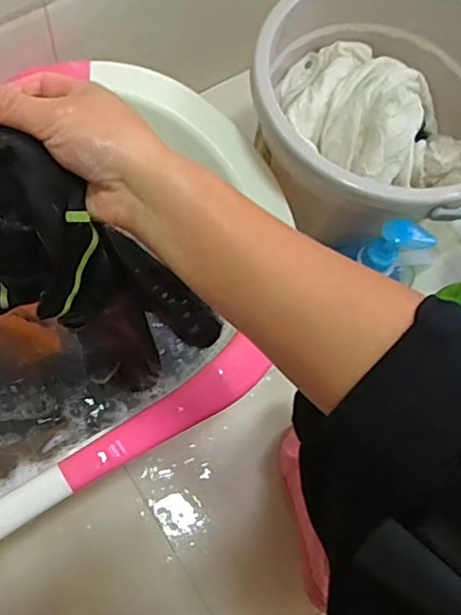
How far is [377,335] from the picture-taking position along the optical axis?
278 millimetres

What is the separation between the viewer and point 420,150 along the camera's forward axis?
2.299 feet

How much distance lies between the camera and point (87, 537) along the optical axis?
725 millimetres

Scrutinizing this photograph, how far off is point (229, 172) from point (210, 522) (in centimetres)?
45.5

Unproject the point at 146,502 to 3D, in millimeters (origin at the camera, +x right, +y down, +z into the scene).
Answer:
(-114, 264, 730)

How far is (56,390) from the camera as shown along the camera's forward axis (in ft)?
2.018

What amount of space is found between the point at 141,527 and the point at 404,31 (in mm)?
712

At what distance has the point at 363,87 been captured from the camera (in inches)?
27.98

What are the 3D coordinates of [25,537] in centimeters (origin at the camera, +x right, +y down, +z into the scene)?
(-27.9, 31.4, 71.3)

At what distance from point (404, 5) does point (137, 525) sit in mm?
727

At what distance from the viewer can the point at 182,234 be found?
0.294 meters

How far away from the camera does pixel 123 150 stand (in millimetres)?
288

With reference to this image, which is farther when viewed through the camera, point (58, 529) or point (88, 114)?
point (58, 529)

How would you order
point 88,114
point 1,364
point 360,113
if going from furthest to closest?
point 360,113
point 1,364
point 88,114

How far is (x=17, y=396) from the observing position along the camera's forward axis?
1.994ft

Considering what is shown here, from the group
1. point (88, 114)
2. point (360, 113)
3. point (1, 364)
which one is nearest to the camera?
point (88, 114)

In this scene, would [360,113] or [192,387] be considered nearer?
[192,387]

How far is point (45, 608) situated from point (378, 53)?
856 mm

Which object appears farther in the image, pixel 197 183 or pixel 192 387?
pixel 192 387

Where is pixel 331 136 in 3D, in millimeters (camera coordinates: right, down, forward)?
(119, -206, 729)

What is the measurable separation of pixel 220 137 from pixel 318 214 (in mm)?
150

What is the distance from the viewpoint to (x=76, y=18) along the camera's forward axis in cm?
68.4

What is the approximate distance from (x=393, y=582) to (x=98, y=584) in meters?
0.549
